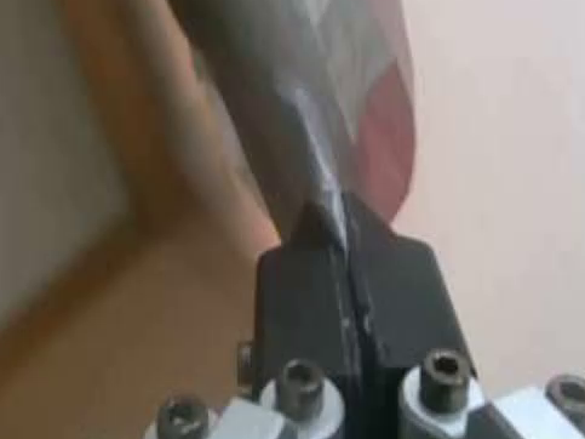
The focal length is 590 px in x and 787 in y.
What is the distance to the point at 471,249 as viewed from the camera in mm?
452

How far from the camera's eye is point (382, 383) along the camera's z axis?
104mm

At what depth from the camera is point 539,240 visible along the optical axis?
17.23 inches

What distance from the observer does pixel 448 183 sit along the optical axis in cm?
47.1

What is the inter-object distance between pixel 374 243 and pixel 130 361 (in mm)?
105

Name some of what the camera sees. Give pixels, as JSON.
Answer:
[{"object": "garbage bag", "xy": [269, 4]}]

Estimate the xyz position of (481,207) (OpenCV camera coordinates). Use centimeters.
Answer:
(14.6, -0.7, 45.7)

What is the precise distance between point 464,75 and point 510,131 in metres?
0.05

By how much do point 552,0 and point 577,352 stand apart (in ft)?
0.73

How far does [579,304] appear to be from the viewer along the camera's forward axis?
41.6 cm

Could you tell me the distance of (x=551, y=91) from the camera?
469 millimetres

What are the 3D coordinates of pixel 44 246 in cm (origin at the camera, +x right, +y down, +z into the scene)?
(-7.6, 0.6, 17.8)

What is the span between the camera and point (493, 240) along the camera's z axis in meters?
0.45

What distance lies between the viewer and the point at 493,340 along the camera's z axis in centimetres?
42.9

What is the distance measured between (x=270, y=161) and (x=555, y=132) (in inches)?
15.03
